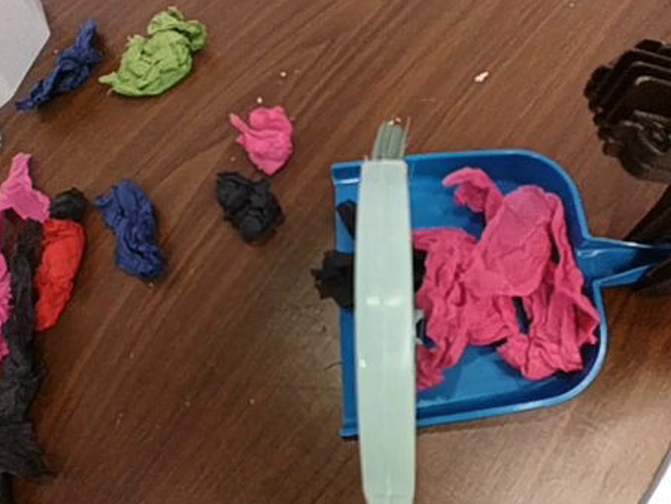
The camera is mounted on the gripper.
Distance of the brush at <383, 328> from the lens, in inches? The range from the camera to the brush at <383, 328> is 3 inches.
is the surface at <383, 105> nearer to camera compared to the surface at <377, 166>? no
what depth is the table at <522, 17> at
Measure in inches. The picture puts the table at <522, 17> at a depth of 11 inches.
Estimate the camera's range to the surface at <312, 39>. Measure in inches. Measured from the camera, the surface at <312, 39> is 11 inches away.
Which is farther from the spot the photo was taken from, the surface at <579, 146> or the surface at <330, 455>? When the surface at <579, 146> and the surface at <330, 455> are compared by camera distance, the farther is the surface at <579, 146>.
